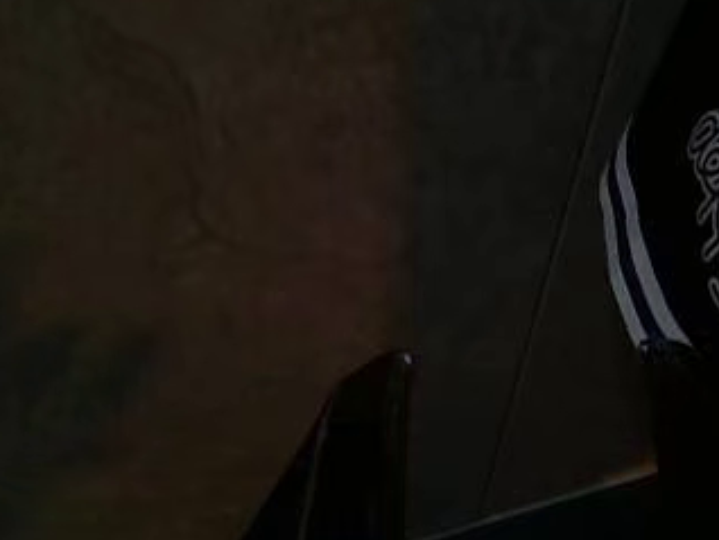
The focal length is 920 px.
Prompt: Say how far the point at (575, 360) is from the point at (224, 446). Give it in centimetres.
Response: 23.4 centimetres

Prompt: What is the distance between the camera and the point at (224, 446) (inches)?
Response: 22.7 inches

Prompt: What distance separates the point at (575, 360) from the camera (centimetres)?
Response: 60.6 centimetres

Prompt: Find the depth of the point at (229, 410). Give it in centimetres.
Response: 54.4 centimetres

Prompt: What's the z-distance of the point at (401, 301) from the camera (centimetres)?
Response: 50.3 centimetres

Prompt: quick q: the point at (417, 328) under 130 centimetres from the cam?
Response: yes

